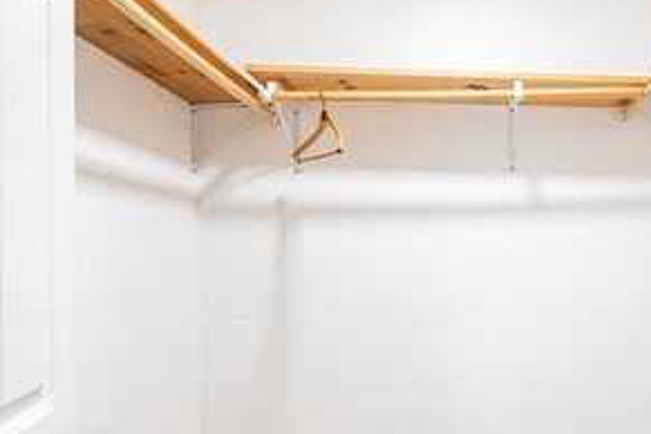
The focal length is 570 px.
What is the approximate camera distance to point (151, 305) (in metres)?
1.89

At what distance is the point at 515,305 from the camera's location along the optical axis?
6.30 ft

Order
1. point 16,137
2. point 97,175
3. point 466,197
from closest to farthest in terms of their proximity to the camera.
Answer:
1. point 16,137
2. point 97,175
3. point 466,197

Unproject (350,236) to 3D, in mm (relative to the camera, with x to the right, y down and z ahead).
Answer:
(109, 74, 2078)

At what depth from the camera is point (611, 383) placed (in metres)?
1.81

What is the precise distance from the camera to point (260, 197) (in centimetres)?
215

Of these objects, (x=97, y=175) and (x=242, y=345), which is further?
(x=242, y=345)

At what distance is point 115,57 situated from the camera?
5.82 ft

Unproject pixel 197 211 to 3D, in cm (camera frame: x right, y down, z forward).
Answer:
(-42, -1, 220)

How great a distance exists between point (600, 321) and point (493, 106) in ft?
2.84

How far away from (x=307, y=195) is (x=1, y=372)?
56.7 inches

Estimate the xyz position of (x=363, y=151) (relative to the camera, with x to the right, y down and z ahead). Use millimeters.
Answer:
(159, -230, 2083)

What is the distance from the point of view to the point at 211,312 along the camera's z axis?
2168 millimetres

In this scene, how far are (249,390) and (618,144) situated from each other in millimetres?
1596

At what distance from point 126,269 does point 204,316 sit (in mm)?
459

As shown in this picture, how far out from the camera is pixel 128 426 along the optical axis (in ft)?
5.76

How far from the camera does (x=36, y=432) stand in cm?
81

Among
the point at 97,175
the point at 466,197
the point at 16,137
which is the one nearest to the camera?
the point at 16,137

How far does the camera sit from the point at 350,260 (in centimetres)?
208

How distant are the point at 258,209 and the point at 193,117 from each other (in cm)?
39

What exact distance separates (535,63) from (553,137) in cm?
27

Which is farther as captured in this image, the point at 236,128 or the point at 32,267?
the point at 236,128
